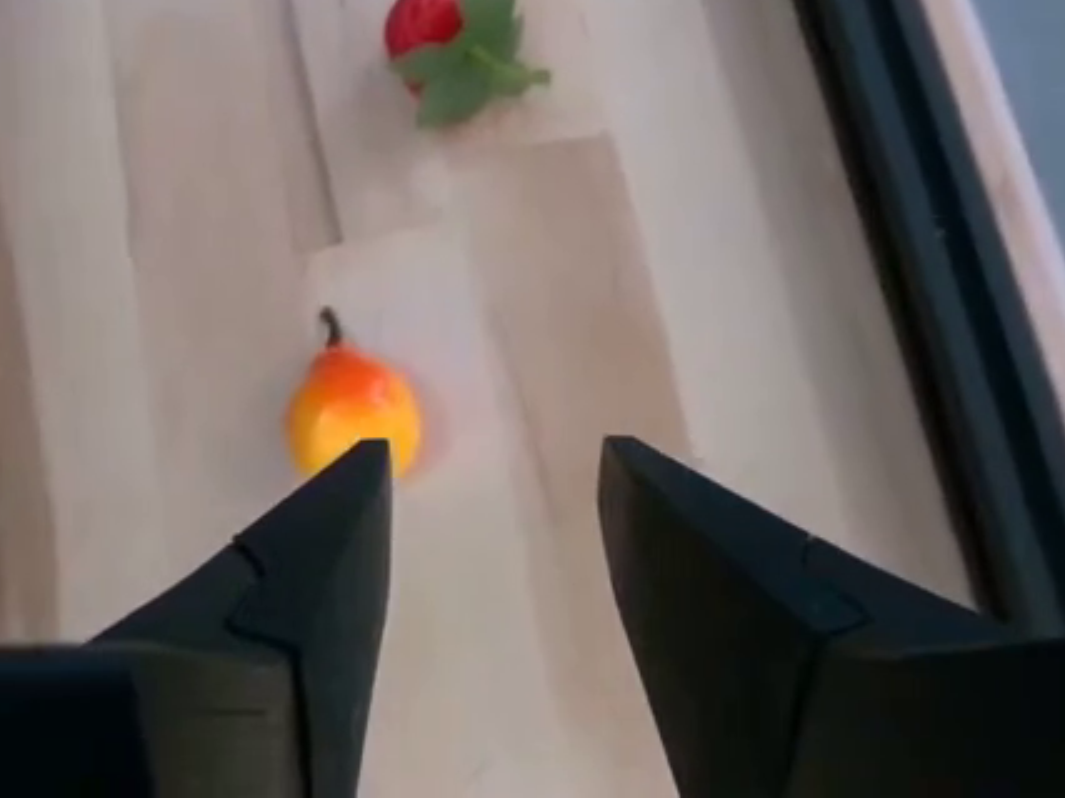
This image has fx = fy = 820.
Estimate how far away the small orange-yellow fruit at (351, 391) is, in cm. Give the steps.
Physical size: about 2.7 cm
Edges: (296, 390), (416, 394)
Size in the image = sqrt((416 - 296)^2 + (394 - 390)^2) = 120 px
Distance from the camera = focal length * physical size / size in the image = 820 * 2.7 / 120 = 18.4 cm
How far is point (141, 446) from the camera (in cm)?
21.0
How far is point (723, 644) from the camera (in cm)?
7.2
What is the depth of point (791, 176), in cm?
20.3
